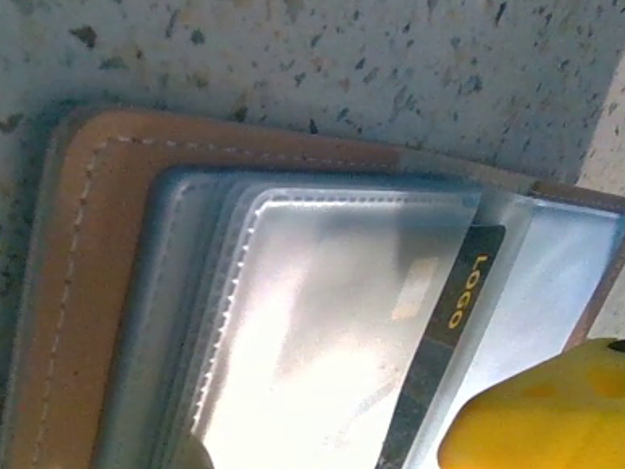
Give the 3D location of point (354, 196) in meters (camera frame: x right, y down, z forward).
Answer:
(0.005, -0.005, 0.080)

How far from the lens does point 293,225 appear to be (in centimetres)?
7.4

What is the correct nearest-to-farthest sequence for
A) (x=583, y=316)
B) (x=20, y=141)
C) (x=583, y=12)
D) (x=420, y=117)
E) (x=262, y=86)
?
(x=20, y=141) → (x=262, y=86) → (x=420, y=117) → (x=583, y=12) → (x=583, y=316)

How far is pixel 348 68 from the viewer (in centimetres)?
9.0

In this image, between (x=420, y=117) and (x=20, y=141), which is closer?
(x=20, y=141)

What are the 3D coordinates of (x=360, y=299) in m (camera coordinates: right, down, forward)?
(0.007, 0.010, 0.092)

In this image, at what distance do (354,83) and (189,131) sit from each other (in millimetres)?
34

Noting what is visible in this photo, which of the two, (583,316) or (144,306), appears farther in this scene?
(583,316)

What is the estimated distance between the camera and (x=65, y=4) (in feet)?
0.19

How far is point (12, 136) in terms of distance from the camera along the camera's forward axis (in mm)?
58

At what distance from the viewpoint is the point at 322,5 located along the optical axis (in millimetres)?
81

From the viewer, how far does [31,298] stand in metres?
0.06

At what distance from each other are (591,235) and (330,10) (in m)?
0.10

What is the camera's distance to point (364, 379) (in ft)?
0.34

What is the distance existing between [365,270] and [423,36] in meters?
0.04

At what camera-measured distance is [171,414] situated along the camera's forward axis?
74mm

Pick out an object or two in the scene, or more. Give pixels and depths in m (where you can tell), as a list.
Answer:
- stacked clear plastic sleeves [315,299]
- dark grey rectangular plastic card [453,321]: 0.118 m
